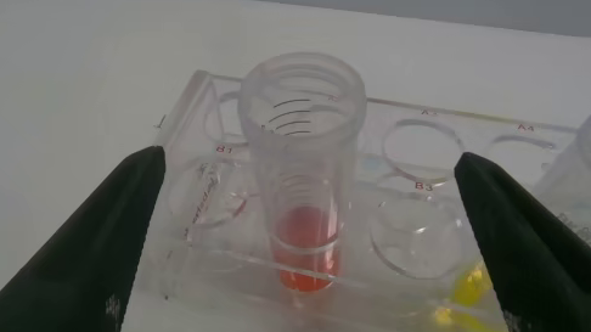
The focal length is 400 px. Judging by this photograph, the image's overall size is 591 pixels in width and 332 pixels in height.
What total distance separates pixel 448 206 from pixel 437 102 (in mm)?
84

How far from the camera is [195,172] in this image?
0.748 feet

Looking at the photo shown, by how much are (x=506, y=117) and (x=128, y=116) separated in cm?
24.4

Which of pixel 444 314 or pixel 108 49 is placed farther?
pixel 108 49

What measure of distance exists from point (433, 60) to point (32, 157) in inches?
10.83

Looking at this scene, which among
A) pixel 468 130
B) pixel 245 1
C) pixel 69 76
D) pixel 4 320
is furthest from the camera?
pixel 245 1

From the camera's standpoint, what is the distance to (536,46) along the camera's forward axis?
0.300 meters

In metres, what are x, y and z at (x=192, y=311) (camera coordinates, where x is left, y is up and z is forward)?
(0.048, -0.068, 0.178)

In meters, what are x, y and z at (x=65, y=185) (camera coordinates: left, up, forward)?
(0.133, -0.011, 0.221)

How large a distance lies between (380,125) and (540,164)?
3.74 inches

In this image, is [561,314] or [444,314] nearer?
[561,314]

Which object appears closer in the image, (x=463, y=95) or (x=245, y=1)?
(x=463, y=95)

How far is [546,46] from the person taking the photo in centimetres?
30.0

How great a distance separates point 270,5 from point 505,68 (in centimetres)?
18.5

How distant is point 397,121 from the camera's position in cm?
25.7

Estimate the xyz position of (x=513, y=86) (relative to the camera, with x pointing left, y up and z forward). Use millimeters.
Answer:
(-147, 53, 274)

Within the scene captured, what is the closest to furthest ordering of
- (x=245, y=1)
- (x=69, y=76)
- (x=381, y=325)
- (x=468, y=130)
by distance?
1. (x=381, y=325)
2. (x=468, y=130)
3. (x=69, y=76)
4. (x=245, y=1)

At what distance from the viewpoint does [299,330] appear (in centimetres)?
17.4

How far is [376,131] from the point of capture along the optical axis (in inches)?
9.89

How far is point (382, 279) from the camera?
0.181 m

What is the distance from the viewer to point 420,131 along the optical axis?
25.1cm

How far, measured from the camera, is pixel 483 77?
280 millimetres

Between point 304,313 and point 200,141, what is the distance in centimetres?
12.2
